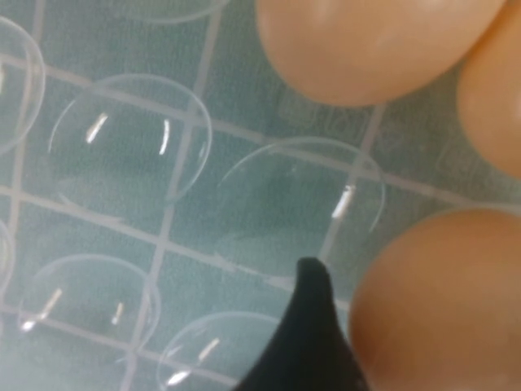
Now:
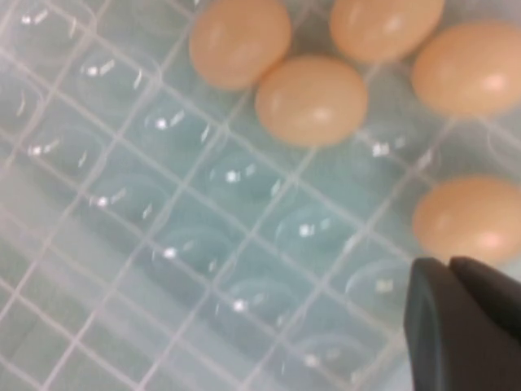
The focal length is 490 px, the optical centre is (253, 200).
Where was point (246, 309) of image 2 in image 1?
out of view
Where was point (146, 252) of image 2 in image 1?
out of view
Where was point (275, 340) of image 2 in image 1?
out of view
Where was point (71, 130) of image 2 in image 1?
[78, 258]
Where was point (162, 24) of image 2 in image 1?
[169, 12]
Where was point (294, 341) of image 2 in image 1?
out of view
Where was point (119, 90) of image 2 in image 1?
[134, 166]
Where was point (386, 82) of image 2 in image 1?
out of view
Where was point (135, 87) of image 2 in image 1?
[162, 151]
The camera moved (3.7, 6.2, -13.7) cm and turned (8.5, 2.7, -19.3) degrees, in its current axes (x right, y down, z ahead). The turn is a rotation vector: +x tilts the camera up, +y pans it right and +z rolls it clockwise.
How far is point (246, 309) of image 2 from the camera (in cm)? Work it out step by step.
Same point in image 1: out of view, so can't triangulate
Depth by eye ~ 27.8 cm
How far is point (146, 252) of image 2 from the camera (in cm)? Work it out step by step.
Same point in image 1: out of view, so can't triangulate
Depth by eye ~ 28.8 cm
